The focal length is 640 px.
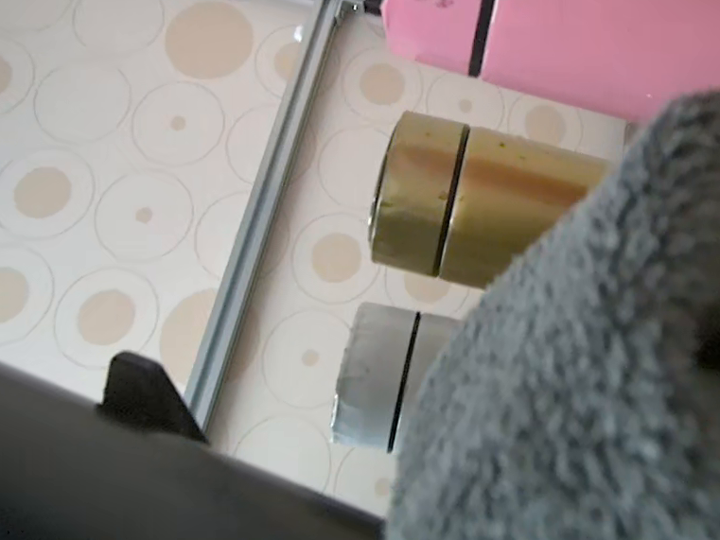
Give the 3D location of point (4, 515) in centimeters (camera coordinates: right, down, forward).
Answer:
(-6.6, 4.4, 15.6)

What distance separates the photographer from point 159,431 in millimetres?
181

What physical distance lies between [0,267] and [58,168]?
0.114m

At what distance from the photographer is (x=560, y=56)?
0.556 ft

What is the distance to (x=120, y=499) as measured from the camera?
0.157 m

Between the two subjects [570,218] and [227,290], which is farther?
[227,290]

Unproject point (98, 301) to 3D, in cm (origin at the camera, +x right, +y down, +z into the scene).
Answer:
(-27.1, 2.5, 82.0)

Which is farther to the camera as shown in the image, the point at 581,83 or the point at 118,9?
the point at 118,9

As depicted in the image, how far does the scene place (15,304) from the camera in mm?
826

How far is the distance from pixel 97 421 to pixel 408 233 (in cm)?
12.0

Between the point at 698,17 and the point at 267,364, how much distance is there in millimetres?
685

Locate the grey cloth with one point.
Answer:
(712, 417)

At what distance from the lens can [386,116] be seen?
0.832 m

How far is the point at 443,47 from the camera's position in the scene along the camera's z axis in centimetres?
18.1

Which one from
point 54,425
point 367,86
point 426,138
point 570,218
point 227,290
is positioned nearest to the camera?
point 570,218

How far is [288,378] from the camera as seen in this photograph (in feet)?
2.582

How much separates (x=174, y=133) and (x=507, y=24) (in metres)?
0.730

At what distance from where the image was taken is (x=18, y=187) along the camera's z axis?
0.850m
